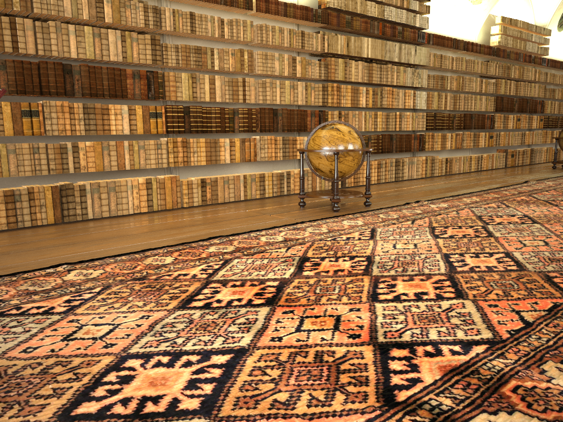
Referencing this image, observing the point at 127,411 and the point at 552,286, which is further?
the point at 552,286

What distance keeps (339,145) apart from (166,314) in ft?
16.3

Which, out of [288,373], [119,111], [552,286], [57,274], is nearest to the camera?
[288,373]

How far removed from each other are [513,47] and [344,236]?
45.2 ft

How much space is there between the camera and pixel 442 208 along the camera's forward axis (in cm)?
777

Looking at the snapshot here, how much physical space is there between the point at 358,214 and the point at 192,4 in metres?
4.87

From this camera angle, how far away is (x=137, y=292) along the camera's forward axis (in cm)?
385

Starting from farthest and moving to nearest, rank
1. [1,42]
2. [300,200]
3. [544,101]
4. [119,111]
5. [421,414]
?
[544,101]
[300,200]
[119,111]
[1,42]
[421,414]

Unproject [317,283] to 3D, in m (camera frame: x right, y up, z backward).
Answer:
(0.30, -0.52, -4.03)

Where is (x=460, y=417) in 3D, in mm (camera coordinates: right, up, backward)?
(775, -854, -2111)

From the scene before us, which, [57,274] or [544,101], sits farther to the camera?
[544,101]

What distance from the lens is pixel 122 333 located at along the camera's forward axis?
10.1 ft

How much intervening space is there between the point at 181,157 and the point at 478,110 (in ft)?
34.3

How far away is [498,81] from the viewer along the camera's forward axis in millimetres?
15771

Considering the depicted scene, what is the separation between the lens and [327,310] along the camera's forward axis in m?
3.41

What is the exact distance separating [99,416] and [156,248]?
328 centimetres

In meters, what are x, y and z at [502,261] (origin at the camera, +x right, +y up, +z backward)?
(2.09, -0.38, -4.61)

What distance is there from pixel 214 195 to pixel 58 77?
3.04m

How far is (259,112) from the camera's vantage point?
9630 millimetres

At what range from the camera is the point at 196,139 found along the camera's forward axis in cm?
872

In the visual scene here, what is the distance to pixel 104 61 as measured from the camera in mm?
7710

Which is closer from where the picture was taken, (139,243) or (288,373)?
(288,373)

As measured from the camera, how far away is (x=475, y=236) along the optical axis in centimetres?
573
